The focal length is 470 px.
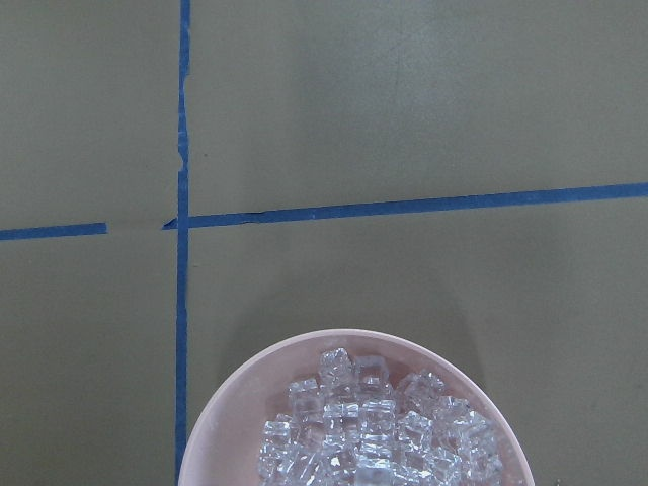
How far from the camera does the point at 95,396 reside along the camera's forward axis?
0.400 metres

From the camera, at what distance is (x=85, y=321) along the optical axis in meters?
0.410

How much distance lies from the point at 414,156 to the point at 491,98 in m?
0.075

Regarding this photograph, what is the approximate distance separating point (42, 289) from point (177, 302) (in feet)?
0.435

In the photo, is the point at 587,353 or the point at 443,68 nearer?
the point at 587,353

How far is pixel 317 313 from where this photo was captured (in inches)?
14.79

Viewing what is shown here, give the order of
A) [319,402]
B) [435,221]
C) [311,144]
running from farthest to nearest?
[311,144] > [435,221] > [319,402]

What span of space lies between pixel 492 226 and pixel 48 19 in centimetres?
45.9

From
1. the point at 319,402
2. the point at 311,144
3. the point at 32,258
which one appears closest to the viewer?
the point at 319,402

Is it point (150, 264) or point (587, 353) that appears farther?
point (150, 264)

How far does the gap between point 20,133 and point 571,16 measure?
0.496 m

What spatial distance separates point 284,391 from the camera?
0.339 metres

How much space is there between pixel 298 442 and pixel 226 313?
0.120 metres

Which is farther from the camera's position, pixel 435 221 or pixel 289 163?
pixel 289 163

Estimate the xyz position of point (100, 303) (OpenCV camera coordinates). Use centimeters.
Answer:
(-19.6, 5.4, 41.0)

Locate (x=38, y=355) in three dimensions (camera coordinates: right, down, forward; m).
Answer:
(-0.254, 0.102, 0.414)

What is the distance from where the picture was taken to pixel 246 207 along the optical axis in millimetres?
396

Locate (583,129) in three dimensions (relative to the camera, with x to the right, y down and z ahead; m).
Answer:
(0.197, -0.086, 0.357)

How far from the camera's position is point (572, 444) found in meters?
0.334

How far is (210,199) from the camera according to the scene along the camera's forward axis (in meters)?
0.403

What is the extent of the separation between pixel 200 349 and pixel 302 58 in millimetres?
262

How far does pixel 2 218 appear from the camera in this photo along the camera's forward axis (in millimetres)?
437

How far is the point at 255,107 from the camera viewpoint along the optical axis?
405 mm
